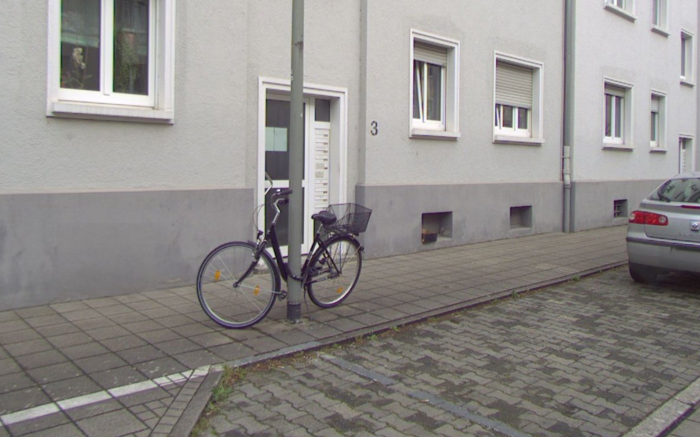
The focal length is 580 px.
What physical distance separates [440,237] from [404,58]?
285 cm

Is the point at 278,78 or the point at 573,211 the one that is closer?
the point at 278,78

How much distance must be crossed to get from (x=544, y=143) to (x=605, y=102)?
16.3 feet

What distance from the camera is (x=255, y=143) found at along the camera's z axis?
7042mm

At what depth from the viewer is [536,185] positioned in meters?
11.7

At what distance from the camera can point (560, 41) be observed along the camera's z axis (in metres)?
12.2

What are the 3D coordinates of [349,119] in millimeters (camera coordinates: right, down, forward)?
(-19, -1350, 8181)

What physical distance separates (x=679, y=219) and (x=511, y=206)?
13.3 feet

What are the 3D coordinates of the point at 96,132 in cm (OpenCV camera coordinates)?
(-250, -81, 550)

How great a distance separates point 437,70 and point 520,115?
3.02 metres

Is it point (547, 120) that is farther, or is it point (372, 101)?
point (547, 120)

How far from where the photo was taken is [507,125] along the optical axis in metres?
11.3

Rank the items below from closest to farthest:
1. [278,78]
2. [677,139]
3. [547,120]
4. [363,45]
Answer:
[278,78] → [363,45] → [547,120] → [677,139]

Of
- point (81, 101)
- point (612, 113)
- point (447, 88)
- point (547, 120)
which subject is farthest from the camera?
point (612, 113)

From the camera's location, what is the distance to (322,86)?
7.75 m

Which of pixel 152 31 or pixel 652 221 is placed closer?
pixel 152 31

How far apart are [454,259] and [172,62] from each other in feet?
15.4

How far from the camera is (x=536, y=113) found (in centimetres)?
1192

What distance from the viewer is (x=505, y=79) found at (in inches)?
436

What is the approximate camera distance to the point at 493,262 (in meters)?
8.42

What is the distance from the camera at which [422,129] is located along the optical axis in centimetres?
902

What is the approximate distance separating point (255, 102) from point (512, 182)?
5793 millimetres

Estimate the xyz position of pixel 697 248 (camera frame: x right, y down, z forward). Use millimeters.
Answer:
(3919, 299, 6992)
